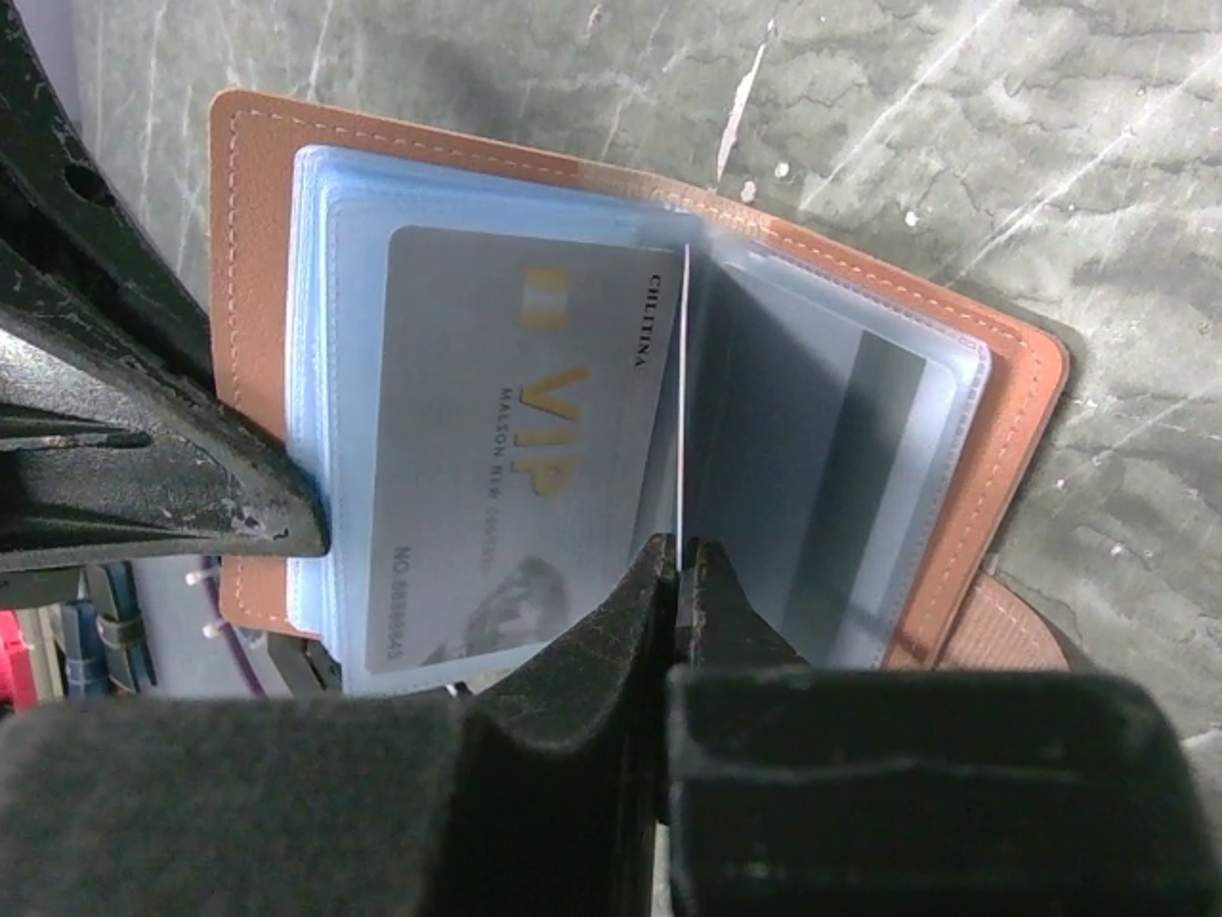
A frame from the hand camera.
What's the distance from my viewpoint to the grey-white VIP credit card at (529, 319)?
Approx. 14.6 centimetres
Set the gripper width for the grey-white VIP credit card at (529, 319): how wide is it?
Approx. 5.5 centimetres
